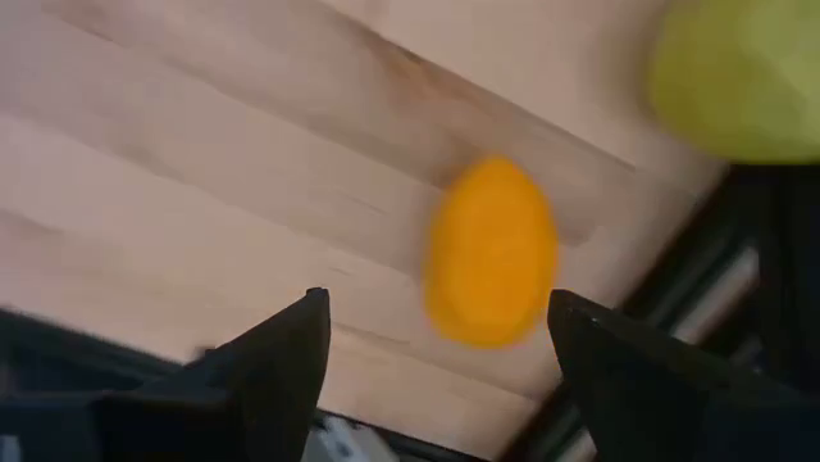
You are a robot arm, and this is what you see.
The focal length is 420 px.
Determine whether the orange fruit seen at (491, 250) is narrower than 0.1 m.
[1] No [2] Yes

[2] Yes

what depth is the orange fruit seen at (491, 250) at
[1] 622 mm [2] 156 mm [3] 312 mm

[2] 156 mm

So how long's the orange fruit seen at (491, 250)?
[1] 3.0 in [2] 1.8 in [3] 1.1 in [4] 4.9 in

[1] 3.0 in

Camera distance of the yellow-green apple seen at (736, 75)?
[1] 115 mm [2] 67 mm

[1] 115 mm

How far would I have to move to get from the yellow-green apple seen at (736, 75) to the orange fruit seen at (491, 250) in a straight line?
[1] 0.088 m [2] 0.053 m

[1] 0.088 m

